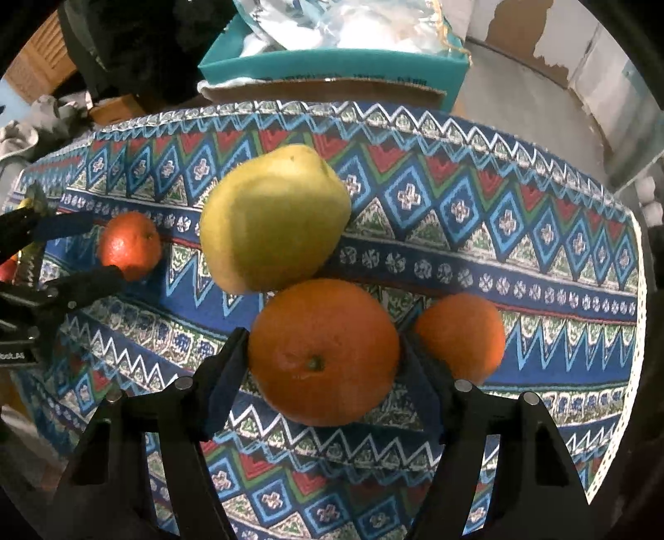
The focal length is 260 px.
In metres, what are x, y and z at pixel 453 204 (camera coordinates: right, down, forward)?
(0.081, -0.039, 0.139)

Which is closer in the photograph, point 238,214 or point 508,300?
point 238,214

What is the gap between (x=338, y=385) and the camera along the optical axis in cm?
8.6

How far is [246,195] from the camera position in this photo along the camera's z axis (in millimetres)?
93

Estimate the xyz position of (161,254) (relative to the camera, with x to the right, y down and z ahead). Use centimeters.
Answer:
(-11.4, -1.0, 15.8)

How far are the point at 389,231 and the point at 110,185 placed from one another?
244 millimetres

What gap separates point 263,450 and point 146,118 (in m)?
0.29

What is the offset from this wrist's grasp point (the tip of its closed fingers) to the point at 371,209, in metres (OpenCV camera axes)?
(0.028, -0.071, 0.017)

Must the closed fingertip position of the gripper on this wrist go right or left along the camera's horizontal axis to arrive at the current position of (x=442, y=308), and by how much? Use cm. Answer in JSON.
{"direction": "right", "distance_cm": 5.3}

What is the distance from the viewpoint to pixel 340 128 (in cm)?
14.2

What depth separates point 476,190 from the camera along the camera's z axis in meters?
0.14

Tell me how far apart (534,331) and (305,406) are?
0.483 feet

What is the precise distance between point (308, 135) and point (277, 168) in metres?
0.07

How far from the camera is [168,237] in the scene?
6.30 inches

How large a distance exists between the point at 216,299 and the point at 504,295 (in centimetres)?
17.9

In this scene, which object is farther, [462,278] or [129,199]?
[129,199]

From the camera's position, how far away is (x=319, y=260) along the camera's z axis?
11.7 cm

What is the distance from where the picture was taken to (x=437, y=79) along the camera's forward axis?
0.740ft

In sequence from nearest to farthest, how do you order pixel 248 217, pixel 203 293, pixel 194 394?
pixel 194 394 → pixel 248 217 → pixel 203 293

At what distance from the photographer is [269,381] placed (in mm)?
91

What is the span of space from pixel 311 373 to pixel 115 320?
0.552 feet

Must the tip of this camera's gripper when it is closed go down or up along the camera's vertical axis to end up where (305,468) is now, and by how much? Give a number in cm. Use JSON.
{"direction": "down", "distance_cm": 8.2}

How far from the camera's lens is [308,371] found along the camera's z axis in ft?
0.28

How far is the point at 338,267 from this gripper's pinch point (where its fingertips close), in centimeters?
4.1

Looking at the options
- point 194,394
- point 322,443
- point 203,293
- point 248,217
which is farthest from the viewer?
point 203,293

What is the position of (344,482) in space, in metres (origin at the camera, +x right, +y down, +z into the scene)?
(0.014, 0.128, 0.114)
